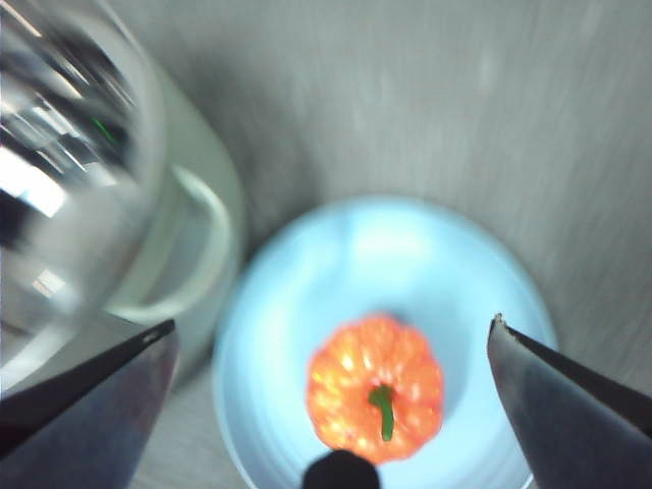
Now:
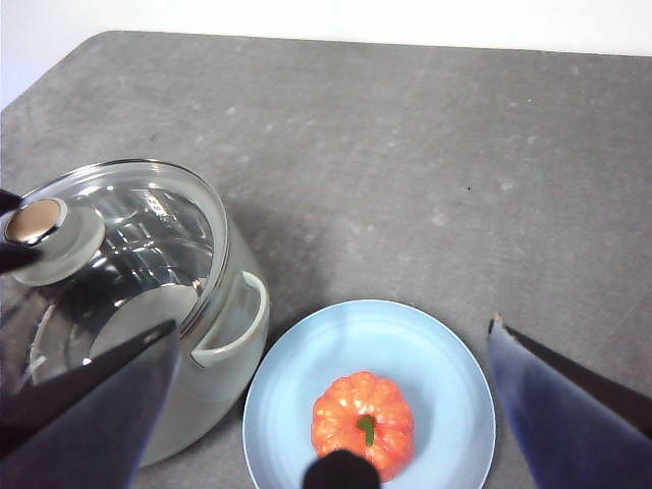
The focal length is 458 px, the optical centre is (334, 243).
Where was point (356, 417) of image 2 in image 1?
[367, 387]
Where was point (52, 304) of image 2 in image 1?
out of view
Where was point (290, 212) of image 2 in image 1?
[270, 67]
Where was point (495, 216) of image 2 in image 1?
[571, 68]
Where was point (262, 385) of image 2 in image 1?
[238, 323]
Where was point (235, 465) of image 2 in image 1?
[211, 419]
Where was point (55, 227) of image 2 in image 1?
out of view
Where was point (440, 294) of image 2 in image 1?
[484, 190]
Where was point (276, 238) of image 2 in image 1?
[252, 108]
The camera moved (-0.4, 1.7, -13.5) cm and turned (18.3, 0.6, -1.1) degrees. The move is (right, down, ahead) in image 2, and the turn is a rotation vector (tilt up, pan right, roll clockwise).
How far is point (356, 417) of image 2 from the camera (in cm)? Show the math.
Match in image 1: (367, 387)
Lens distortion: small
Corrected for the turn = (367, 387) rotated by (-18.3, -0.6, 1.1) degrees = (363, 573)
Parallax in y = 573 − 417 = 156 px
Pixels from centre = 573 − 243 = 330 px
Depth = (focal length × move down − pixels from centre × move ahead) ÷ parallax = (458 × 1.7 − 330 × (-13.5)) ÷ 156 = (778.6 − (-4455)) ÷ 156 = 5233.6 ÷ 156 = 33.5 cm
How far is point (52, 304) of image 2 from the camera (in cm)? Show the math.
Match in image 1: out of view, so can't triangulate
Depth ≈ 43.1 cm
